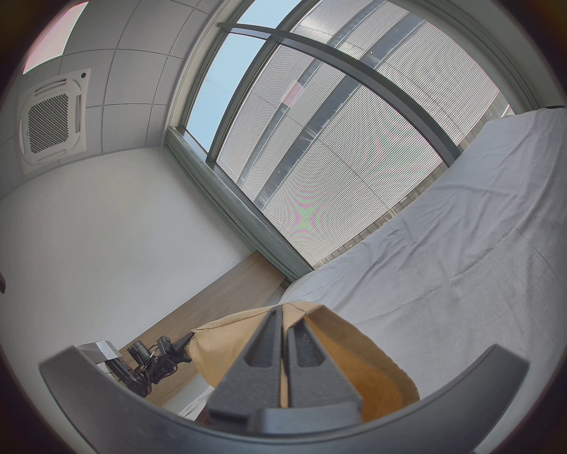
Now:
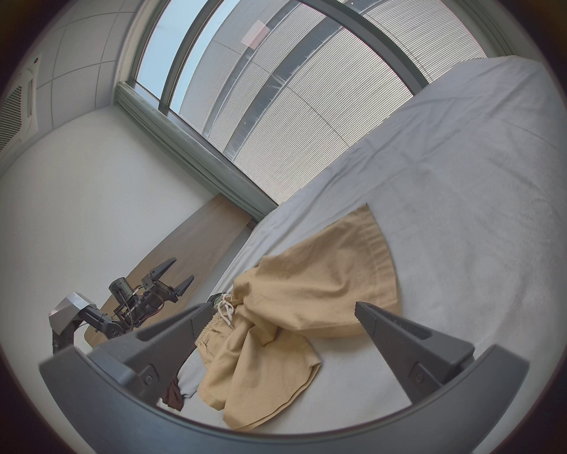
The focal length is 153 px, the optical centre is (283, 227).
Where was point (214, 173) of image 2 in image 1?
[254, 232]
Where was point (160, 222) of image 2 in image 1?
[198, 273]
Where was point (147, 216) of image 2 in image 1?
[186, 265]
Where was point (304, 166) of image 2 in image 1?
[340, 234]
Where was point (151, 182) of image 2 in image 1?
[193, 232]
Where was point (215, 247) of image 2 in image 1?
[248, 305]
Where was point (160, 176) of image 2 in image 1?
[202, 226]
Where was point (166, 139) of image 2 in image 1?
[211, 192]
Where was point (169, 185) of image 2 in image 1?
[210, 237]
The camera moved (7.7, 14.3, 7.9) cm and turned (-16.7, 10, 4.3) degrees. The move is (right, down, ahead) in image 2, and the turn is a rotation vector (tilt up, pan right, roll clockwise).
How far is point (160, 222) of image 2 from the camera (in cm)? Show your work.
Same point in image 1: (198, 273)
Lens distortion: too large to triangulate
Depth by eye ~ 95.4 cm
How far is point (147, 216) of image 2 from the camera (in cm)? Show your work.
Same point in image 1: (186, 265)
Lens distortion: too large to triangulate
Depth by eye ~ 90.4 cm
